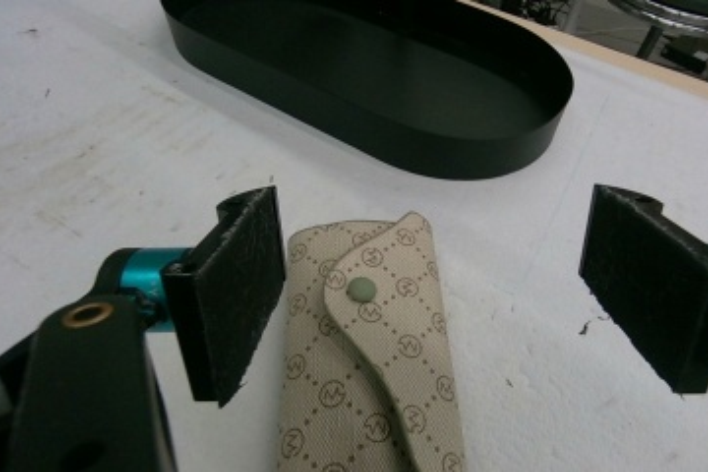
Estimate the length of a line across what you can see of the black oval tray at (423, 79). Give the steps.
Real size ≈ 20.7 cm
Edge pixels: (242, 89), (571, 89)
Size in the image = 571 - 242 = 329 px
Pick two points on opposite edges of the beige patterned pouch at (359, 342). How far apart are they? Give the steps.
Real size ≈ 5.7 cm
Edge pixels: (288, 342), (447, 342)
Size in the image = 447 - 288 = 159 px
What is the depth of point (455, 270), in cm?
20.3
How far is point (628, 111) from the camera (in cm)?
30.5
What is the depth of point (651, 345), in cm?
8.6
